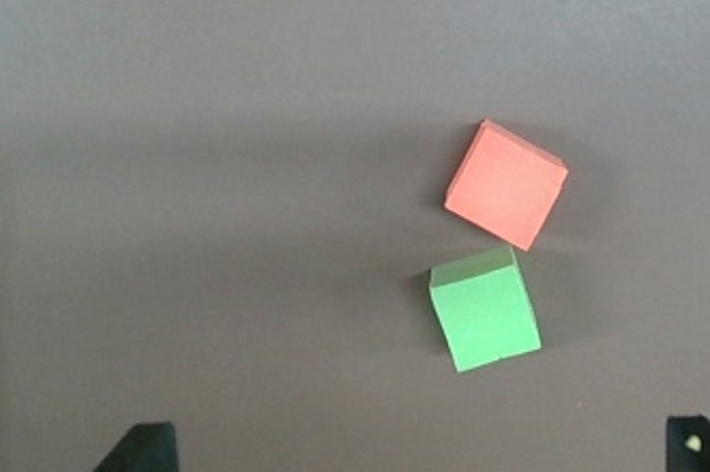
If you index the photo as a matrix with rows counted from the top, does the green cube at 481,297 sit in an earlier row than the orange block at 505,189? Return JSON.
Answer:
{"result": "no"}
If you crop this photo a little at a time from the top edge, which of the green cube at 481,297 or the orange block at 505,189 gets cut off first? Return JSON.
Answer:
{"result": "the orange block"}
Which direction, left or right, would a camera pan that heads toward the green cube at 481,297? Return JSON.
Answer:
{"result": "right"}
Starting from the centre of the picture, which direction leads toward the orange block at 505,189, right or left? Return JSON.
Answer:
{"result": "right"}
